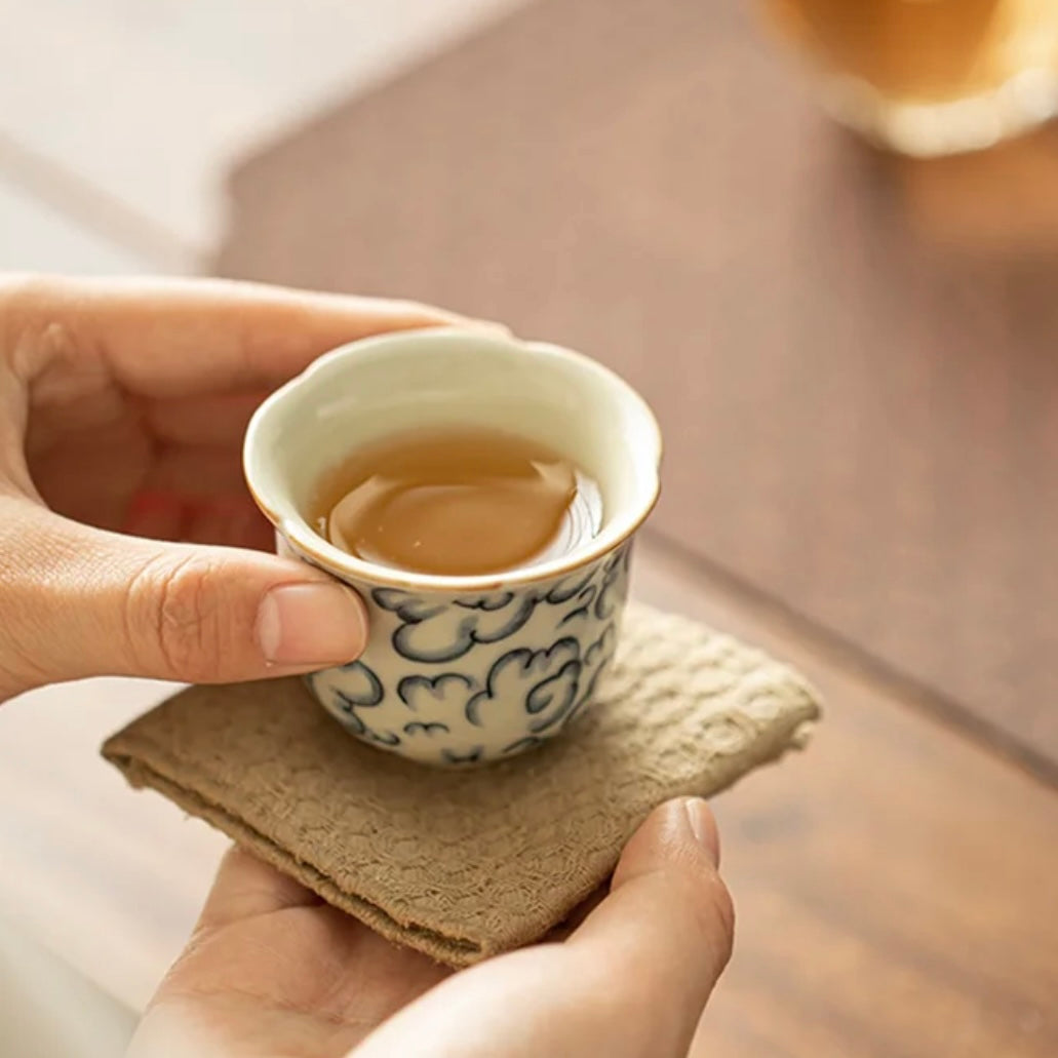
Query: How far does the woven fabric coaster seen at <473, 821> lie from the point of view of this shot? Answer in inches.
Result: 17.3 in
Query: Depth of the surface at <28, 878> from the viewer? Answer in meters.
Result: 0.481 m
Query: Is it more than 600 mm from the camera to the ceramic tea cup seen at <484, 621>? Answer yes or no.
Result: no
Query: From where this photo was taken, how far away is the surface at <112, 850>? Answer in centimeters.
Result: 48.7 cm
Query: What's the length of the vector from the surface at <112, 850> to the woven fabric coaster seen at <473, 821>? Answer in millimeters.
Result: 82 mm
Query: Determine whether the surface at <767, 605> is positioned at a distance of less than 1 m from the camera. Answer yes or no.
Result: yes
